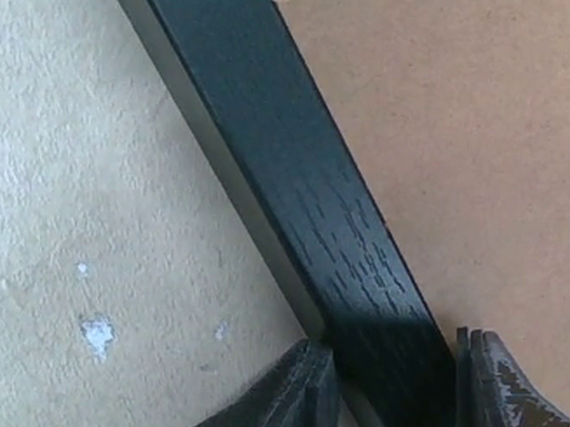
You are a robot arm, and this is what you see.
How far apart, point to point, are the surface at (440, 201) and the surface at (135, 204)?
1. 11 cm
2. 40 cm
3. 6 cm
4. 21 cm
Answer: 3.
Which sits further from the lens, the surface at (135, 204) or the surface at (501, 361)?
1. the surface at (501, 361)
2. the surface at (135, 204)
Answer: 2.
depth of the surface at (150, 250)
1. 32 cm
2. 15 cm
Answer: 2.
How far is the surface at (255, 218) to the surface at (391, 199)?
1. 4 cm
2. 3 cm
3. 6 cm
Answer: 2.
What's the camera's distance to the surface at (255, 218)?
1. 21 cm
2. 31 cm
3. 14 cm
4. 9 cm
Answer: 3.
